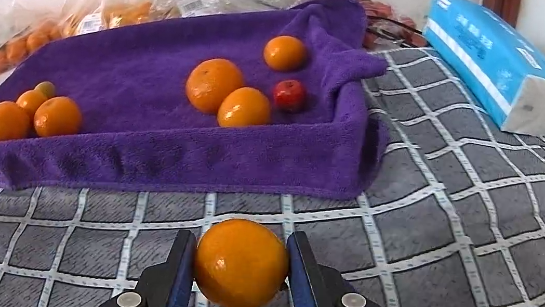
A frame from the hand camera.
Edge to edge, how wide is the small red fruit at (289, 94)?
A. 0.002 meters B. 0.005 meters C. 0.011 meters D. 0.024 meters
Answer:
D. 0.024 meters
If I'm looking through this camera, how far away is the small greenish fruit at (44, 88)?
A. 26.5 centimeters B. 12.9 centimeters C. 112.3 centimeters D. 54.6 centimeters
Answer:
A. 26.5 centimeters
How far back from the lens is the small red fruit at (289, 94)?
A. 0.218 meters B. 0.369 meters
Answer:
A. 0.218 meters
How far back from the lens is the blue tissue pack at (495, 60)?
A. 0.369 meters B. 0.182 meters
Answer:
B. 0.182 meters
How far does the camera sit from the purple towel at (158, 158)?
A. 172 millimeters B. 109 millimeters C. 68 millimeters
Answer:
A. 172 millimeters
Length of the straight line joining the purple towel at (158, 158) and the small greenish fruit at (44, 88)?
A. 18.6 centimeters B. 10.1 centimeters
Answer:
A. 18.6 centimeters
